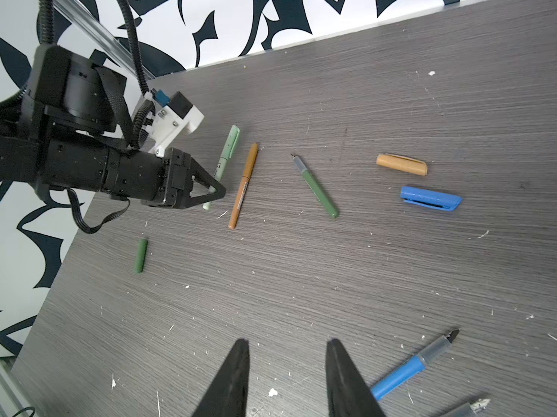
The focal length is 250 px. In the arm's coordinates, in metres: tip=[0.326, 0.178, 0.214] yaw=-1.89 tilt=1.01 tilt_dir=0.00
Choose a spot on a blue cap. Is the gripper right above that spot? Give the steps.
Blue cap: pixel (425, 198)
Where the gripper would land: (376, 344)
Error right in the picture ≈ 0.076 m
Error up in the picture ≈ 0.135 m
Picture right, in the arm's axes = (cos(yaw), sin(yaw)) = (cos(-1.89), sin(-1.89)) = (-0.314, -0.949)
Picture up, in the arm's axes = (-sin(yaw), cos(yaw)) = (0.949, -0.314)
Move = error right · picture right + error up · picture up = 0.076 · (-0.314, -0.949) + 0.135 · (0.949, -0.314) = (0.104, -0.115) m
New position = tip + move = (0.326, 0.178) + (0.104, -0.115) = (0.430, 0.063) m
Distance to move = √(0.104² + (-0.115)²) = 0.155 m
Lined up (within 0.02 m)? 0.155 ≥ 0.02, so no
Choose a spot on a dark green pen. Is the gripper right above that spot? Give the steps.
Dark green pen: pixel (305, 173)
Where the gripper would land: (376, 344)
Error right in the picture ≈ -0.061 m
Error up in the picture ≈ 0.205 m
Picture right, in the arm's axes = (cos(yaw), sin(yaw)) = (cos(-1.89), sin(-1.89)) = (-0.314, -0.949)
Picture up, in the arm's axes = (-sin(yaw), cos(yaw)) = (0.949, -0.314)
Move = error right · picture right + error up · picture up = -0.061 · (-0.314, -0.949) + 0.205 · (0.949, -0.314) = (0.214, -0.006) m
New position = tip + move = (0.326, 0.178) + (0.214, -0.006) = (0.540, 0.172) m
Distance to move = √(0.214² + (-0.006)²) = 0.214 m
Lined up (within 0.02 m)? 0.214 ≥ 0.02, so no
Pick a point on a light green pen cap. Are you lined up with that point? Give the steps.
Light green pen cap: pixel (233, 136)
Where the gripper would land: (376, 344)
Error right in the picture ≈ -0.194 m
Error up in the picture ≈ 0.317 m
Picture right, in the arm's axes = (cos(yaw), sin(yaw)) = (cos(-1.89), sin(-1.89)) = (-0.314, -0.949)
Picture up, in the arm's axes = (-sin(yaw), cos(yaw)) = (0.949, -0.314)
Move = error right · picture right + error up · picture up = -0.194 · (-0.314, -0.949) + 0.317 · (0.949, -0.314) = (0.362, 0.085) m
New position = tip + move = (0.326, 0.178) + (0.362, 0.085) = (0.688, 0.263) m
Distance to move = √(0.362² + 0.085²) = 0.372 m
Lined up (within 0.02 m)? 0.372 ≥ 0.02, so no
